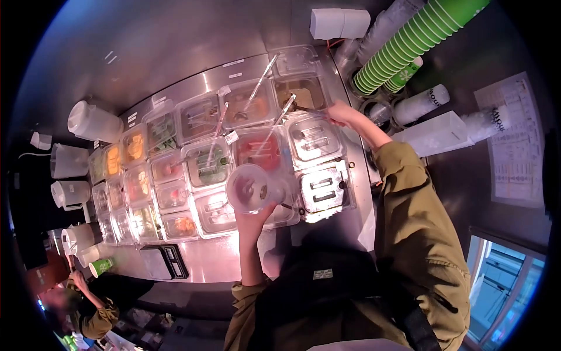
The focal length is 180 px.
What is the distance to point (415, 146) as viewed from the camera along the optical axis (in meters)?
0.379

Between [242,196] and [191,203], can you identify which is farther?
[191,203]

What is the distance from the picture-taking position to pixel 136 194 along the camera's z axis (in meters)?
0.553

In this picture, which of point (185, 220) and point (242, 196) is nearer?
point (242, 196)

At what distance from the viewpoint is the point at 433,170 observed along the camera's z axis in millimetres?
548

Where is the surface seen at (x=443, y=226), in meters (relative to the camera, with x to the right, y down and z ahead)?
(0.240, 0.075, 0.181)

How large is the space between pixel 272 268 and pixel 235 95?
1.992ft

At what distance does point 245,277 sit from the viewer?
1.149 feet

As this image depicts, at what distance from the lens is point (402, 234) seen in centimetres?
24.3

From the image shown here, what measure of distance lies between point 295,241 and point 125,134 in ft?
2.690

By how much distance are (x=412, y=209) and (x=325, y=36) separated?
552mm

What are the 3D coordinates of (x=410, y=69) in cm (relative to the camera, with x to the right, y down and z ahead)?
(42.1, -35.4, 40.6)

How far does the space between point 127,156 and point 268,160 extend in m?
0.617

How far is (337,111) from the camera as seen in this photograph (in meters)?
0.385

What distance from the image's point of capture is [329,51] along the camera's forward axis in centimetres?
55.9

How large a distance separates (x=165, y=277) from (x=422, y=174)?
87.7cm

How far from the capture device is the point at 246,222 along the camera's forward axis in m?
0.342

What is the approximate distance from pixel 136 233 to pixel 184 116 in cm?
52.1

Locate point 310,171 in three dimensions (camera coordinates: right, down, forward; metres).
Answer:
(0.085, -0.015, 0.551)

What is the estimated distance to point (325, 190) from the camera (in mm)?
551

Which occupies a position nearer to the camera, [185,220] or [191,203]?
[191,203]
